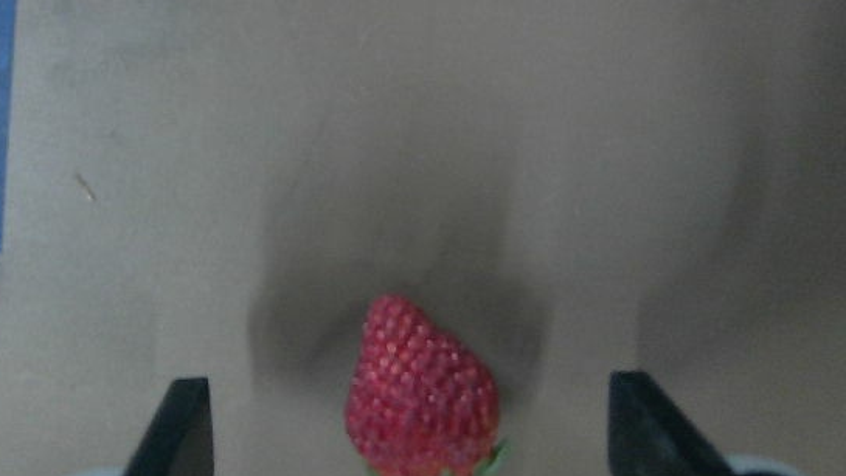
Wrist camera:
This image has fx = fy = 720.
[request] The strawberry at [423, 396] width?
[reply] 3.2 cm.
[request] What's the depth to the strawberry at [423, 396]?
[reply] 13.7 cm.
